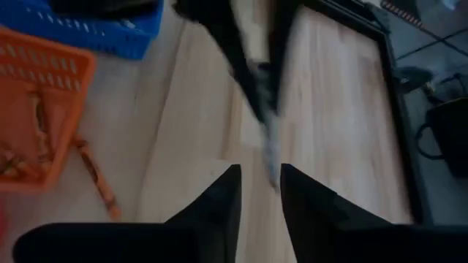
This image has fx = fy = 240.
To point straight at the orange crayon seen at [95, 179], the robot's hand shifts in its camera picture down.
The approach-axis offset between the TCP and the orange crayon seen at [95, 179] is 8.2 centimeters.
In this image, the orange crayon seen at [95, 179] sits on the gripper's left.
